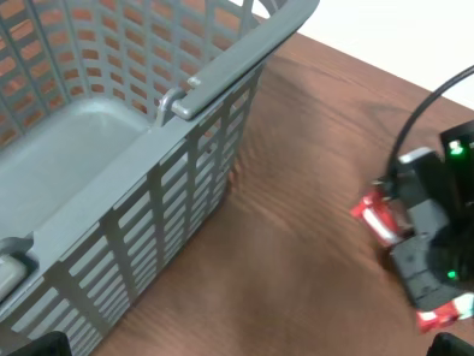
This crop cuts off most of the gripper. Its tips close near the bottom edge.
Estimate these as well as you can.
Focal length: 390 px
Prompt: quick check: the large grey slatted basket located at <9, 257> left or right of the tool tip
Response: left

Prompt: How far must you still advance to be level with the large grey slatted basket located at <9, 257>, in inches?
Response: approx. 1.9 inches

